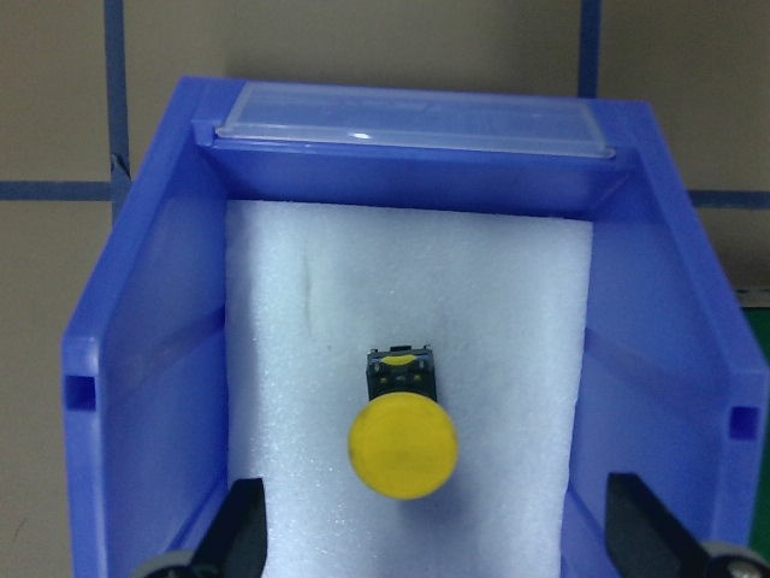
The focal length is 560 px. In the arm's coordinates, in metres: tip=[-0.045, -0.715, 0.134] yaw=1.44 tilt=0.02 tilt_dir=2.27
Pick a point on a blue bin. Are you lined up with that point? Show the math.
Blue bin: at (671, 402)
Where the gripper would land: (423, 450)
Error right in the picture: about 0.085 m
Error up in the picture: about 0.015 m
Picture right, in the arm's axes = (cos(yaw), sin(yaw)) = (cos(1.44), sin(1.44)) = (0.130, 0.991)
Picture up, in the arm's axes = (-sin(yaw), cos(yaw)) = (-0.991, 0.130)
Move = error right * picture right + error up * picture up = 0.085 * (0.130, 0.991) + 0.015 * (-0.991, 0.130) = (-0.004, 0.086) m
New position = tip + move = (-0.045, -0.715) + (-0.004, 0.086) = (-0.049, -0.629) m
Distance to move = sqrt((-0.004)^2 + 0.086^2) = 0.086 m
Lined up (within 0.02 m)? 0.086 >= 0.02, so no
